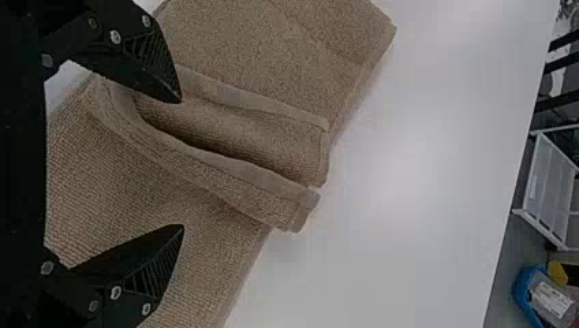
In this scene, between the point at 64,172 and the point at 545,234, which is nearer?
the point at 64,172

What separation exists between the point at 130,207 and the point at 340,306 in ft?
0.597

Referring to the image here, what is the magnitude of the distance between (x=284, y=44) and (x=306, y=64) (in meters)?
0.025

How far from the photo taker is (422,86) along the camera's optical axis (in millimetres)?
334

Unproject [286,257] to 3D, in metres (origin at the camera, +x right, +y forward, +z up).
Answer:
(-0.006, 0.237, -0.076)

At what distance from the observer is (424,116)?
1.071 ft

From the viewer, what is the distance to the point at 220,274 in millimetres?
207

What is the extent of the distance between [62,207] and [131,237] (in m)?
0.043

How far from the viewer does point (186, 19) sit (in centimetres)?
22.7

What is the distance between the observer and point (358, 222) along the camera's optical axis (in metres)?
0.270

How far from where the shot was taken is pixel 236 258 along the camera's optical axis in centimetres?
21.3

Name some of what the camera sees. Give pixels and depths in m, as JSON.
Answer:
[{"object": "towel", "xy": [273, 62], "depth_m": 0.245}]

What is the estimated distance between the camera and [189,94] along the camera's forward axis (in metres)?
0.211

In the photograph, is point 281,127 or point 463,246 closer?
point 281,127

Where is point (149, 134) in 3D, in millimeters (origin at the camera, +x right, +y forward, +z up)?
(-91, 186, 18)

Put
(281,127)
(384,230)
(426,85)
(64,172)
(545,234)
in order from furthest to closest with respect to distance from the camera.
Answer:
(545,234)
(426,85)
(384,230)
(281,127)
(64,172)

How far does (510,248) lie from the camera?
1567mm

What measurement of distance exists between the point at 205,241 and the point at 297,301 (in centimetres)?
8.9
